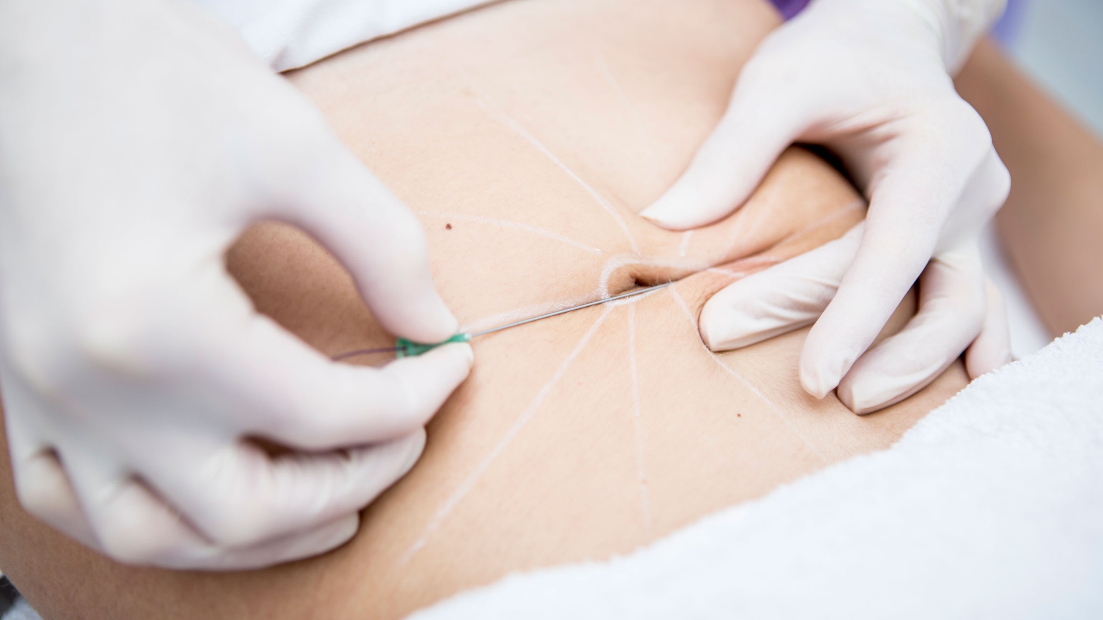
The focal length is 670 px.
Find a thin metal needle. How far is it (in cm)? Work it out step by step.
Pixel: (497, 328)
Endpoints: (335, 361), (670, 285)
Apparent size = √((670 − 335)² + (361 − 285)²) = 344 px
Real size ≈ 7.8 cm
Distance = focal length × real size / apparent size = 670 × 7.8 / 344 = 15.2 cm
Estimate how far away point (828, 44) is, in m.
0.216
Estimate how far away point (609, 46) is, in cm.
21.6
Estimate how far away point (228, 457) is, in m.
0.122
